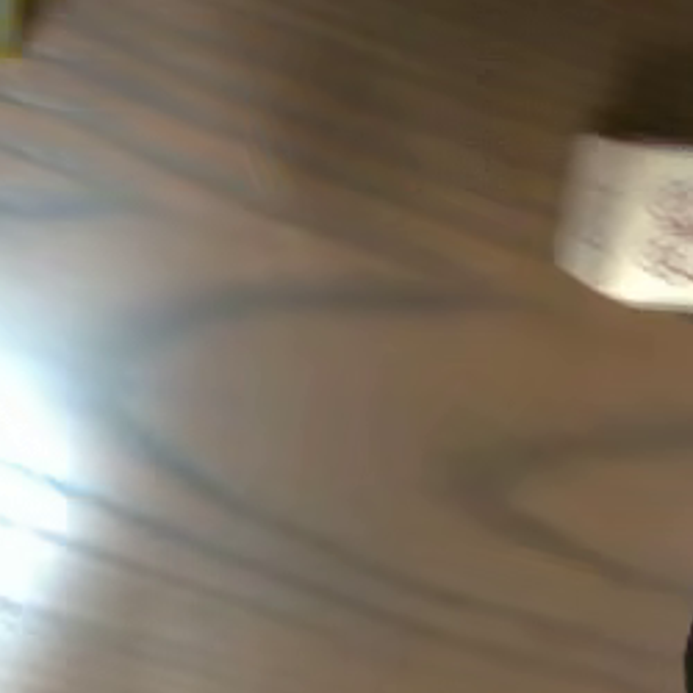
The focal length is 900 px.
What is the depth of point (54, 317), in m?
0.212
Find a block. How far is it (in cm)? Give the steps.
Location: (677, 209)
Endpoints: (669, 307), (684, 147)
Span in pixels = √((684 − 669)² + (307 − 147)²) = 161 px
Actual span ≈ 3.2 cm
Depth = focal length × actual span ÷ span in pixels = 900 × 3.2 ÷ 161 = 17.9 cm
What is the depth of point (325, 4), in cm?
19.0
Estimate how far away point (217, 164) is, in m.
0.201
